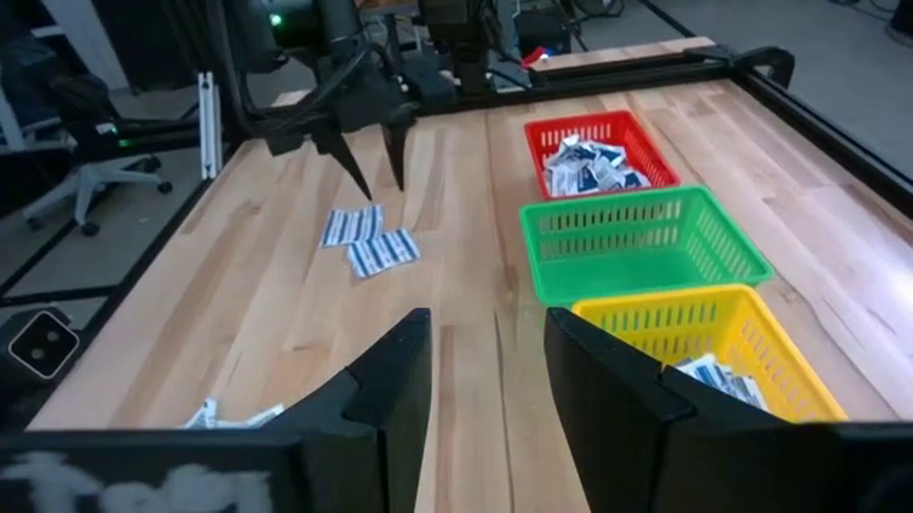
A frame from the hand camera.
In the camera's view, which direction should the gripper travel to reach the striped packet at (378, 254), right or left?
Left.

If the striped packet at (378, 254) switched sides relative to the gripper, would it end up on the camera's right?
Yes.

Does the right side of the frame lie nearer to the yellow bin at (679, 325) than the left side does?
Yes.

